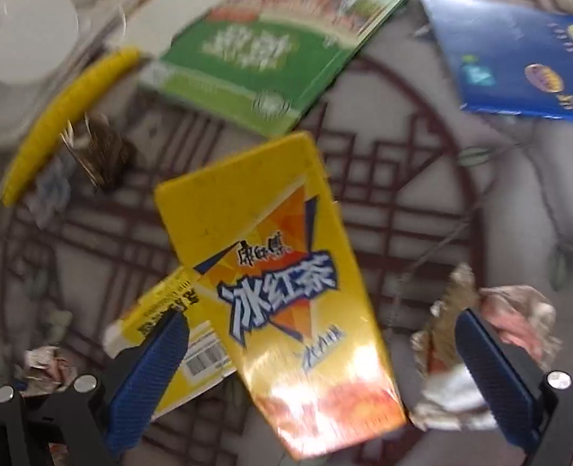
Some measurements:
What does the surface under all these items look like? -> It is a pale, marble-like surface decorated with a dark reddish-brown lattice pattern.
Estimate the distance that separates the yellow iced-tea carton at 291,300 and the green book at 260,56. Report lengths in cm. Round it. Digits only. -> 23
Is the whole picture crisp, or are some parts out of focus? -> The picture is rather soft overall, with blurrier areas toward the edges and background.
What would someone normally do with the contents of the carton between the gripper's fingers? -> They would drink it, as it looks like a carton of iced tea.
